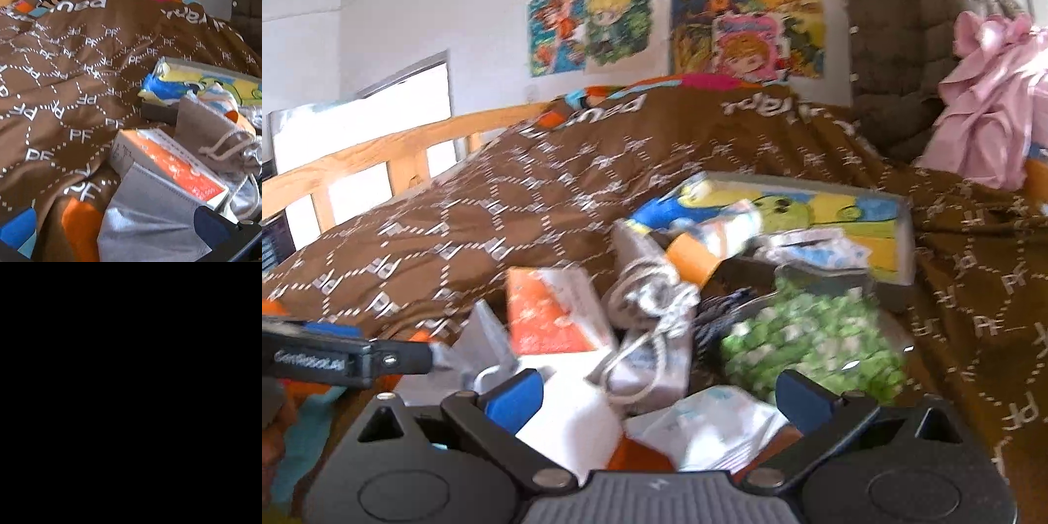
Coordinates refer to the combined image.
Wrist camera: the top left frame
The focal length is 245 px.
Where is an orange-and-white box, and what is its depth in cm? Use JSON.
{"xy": [174, 169], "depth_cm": 24.5}
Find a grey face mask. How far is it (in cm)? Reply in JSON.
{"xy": [145, 228], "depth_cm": 18.0}
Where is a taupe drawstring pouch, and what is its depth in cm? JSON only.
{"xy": [210, 130], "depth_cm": 29.3}
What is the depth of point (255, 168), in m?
0.248
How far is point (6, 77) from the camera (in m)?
0.330
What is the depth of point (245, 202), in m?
0.248
